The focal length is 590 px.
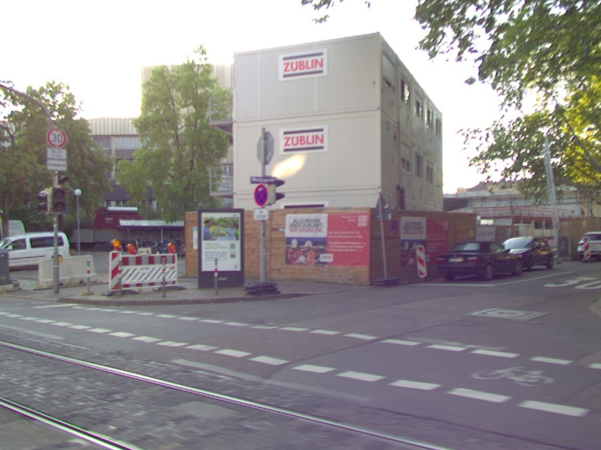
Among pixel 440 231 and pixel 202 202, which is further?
pixel 202 202

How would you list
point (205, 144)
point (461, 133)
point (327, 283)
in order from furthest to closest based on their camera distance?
point (461, 133) → point (205, 144) → point (327, 283)

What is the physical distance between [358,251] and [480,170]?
33.6m

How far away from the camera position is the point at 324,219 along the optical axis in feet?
66.9

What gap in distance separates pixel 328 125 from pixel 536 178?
36.8 meters

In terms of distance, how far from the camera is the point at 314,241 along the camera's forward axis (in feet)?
67.4

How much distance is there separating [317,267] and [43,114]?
20.6 meters

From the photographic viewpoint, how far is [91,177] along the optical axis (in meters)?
51.6

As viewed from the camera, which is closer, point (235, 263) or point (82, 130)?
point (235, 263)

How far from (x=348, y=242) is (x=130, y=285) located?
23.4ft

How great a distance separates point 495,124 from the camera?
57066 mm

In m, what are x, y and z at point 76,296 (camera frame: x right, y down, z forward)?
(-6.63, 2.07, 17.60)

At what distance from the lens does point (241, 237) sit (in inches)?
703

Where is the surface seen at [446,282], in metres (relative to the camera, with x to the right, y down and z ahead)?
(4.96, 1.90, 20.12)

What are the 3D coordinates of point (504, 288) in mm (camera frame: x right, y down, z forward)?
(5750, 1739, 16769)

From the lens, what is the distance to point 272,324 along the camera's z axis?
10644mm

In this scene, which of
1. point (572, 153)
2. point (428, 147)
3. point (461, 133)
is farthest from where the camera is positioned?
point (572, 153)

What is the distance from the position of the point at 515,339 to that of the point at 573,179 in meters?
57.0

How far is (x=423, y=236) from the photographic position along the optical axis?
2163 cm

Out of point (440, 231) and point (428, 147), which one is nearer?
point (440, 231)

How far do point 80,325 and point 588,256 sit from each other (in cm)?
2888

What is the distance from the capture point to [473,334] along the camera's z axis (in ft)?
29.2

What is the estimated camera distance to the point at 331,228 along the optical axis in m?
20.2
